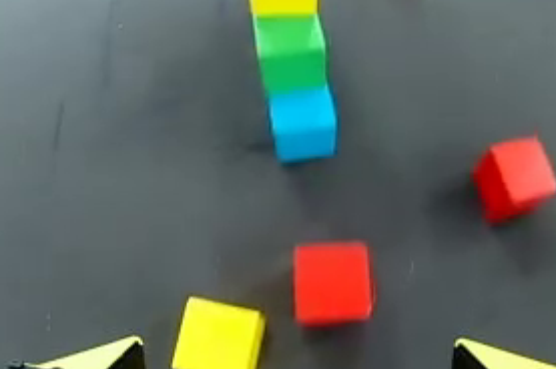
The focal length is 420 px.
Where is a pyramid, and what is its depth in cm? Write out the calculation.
Location: (292, 49)
Endpoints: (255, 49), (325, 40)
Apparent size = √((325 - 255)² + (49 - 40)²) = 71 px
Actual size ≈ 3.1 cm
Depth = focal length · actual size / apparent size = 420 · 3.1 / 71 = 18.3 cm
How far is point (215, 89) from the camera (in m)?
0.24
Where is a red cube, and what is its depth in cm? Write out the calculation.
Location: (332, 281)
Endpoints: (333, 243), (333, 325)
Apparent size = 325 - 243 = 82 px
Actual size ≈ 3.4 cm
Depth = focal length · actual size / apparent size = 420 · 3.4 / 82 = 17.4 cm
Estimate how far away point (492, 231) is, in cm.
20.4
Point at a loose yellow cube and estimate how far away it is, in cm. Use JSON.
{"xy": [217, 343], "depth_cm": 15.9}
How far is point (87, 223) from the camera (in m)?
0.21
